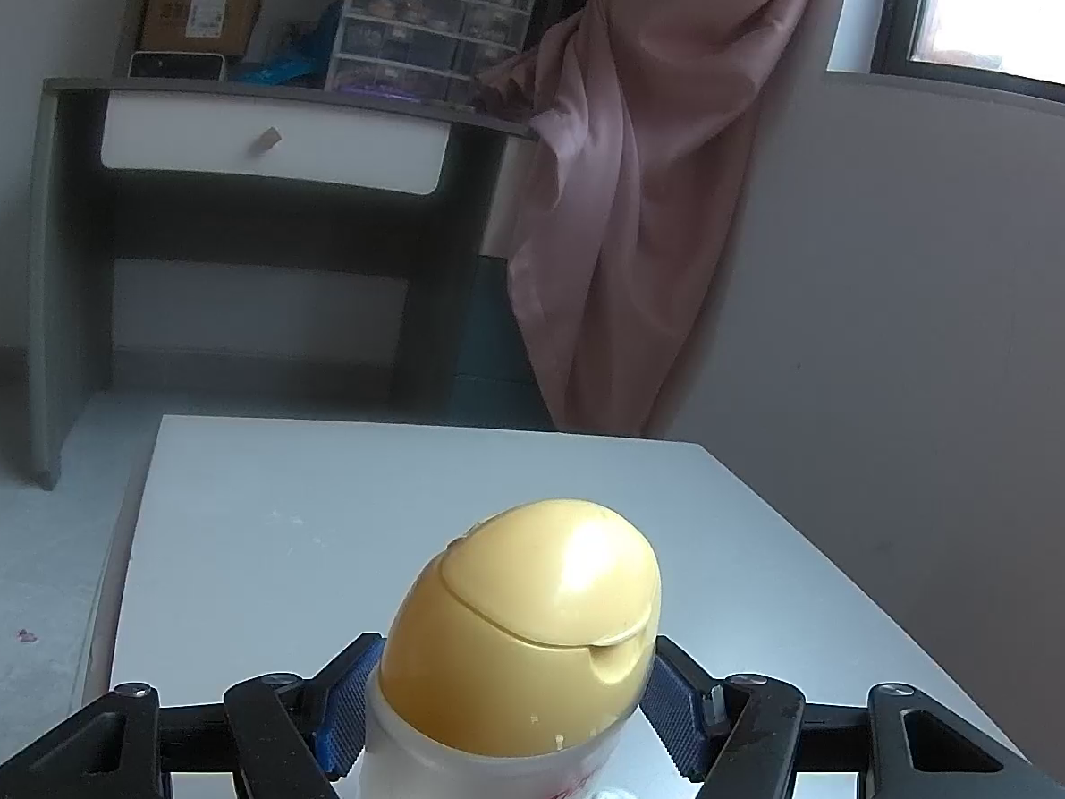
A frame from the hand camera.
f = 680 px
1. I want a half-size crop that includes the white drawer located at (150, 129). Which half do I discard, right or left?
right
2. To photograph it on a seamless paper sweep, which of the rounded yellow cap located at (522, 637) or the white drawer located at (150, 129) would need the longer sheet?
the white drawer
